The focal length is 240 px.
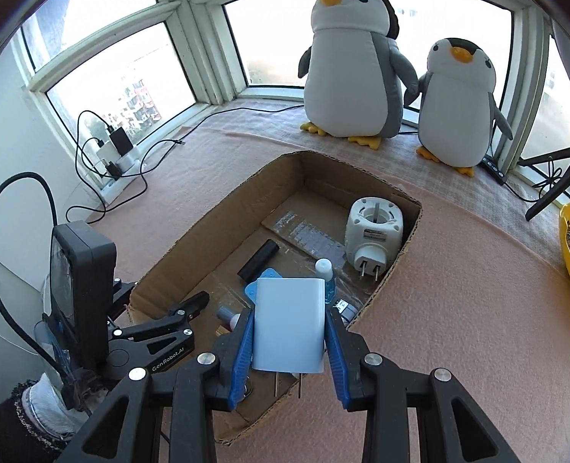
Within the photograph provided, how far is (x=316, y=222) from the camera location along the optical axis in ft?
0.88

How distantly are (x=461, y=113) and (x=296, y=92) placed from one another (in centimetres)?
39.2

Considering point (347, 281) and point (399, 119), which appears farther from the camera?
point (399, 119)

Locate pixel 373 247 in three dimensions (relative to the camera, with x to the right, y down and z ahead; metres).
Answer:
(0.076, 0.012, 0.192)

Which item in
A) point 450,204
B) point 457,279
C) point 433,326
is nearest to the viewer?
point 433,326

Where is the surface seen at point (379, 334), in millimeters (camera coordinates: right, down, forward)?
(87, 92, 188)

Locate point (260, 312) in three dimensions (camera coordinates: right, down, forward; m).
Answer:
(-0.011, 0.038, 0.105)

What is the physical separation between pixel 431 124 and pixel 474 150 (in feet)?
0.25

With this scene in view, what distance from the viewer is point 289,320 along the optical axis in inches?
3.99

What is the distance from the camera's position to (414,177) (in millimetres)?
300

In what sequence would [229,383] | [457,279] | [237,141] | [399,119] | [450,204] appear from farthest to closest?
[237,141] > [399,119] > [450,204] > [457,279] > [229,383]

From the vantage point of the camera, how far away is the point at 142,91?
0.45 m

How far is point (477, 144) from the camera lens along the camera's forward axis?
0.24 metres

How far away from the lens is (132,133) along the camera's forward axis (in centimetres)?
48.7

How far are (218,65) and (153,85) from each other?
0.18m

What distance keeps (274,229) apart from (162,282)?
13.7 centimetres

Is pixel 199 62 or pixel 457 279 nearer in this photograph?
pixel 457 279

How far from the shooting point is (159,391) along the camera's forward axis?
0.06m

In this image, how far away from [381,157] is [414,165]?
0.175ft

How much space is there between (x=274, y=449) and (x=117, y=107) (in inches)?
27.90

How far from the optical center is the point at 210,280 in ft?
0.82

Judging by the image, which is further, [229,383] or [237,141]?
[237,141]

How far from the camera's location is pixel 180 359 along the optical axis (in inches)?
5.86
